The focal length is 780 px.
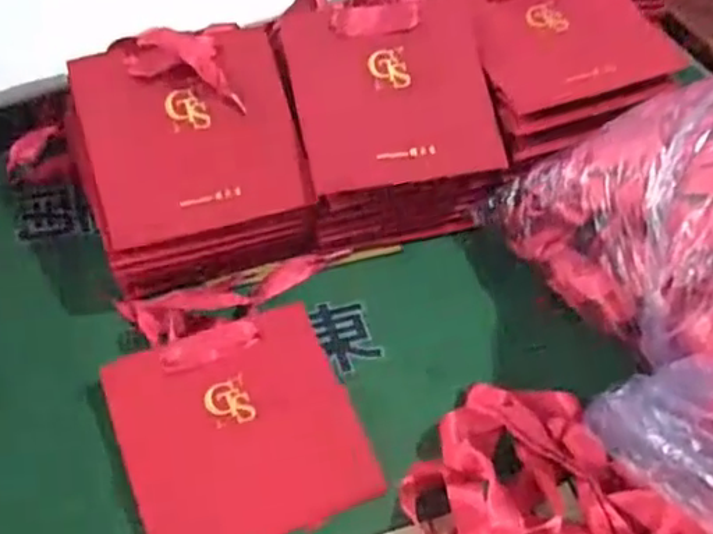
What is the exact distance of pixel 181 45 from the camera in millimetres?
534

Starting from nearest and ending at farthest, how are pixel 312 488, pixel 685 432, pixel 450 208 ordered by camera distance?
pixel 685 432 → pixel 312 488 → pixel 450 208

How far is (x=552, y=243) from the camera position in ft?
1.78

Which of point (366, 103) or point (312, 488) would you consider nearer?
point (312, 488)

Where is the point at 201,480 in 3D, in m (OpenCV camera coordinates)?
(-0.093, 0.127, 0.463)

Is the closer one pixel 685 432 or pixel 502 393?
pixel 685 432

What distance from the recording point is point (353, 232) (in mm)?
573

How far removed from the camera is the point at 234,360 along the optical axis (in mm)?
501

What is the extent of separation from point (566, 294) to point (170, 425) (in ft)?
0.91

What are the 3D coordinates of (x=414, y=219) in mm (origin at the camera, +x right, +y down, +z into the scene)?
(43, -36, 587)

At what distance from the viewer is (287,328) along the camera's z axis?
1.688ft

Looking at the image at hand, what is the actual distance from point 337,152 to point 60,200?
0.23 meters

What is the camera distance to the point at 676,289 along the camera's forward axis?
0.43m

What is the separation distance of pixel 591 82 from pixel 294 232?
0.799 feet

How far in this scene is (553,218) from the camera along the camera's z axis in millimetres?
539

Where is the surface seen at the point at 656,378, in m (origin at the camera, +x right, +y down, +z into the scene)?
(0.162, 0.060, 0.419)

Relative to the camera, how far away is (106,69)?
20.72 inches

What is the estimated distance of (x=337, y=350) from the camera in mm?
535

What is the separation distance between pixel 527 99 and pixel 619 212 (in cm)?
11.9

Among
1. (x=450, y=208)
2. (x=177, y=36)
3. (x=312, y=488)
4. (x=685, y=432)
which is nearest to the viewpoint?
(x=685, y=432)

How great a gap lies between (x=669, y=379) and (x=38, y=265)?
0.44 metres

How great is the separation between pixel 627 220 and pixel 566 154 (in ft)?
0.25

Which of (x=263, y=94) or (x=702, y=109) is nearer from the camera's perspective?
(x=702, y=109)
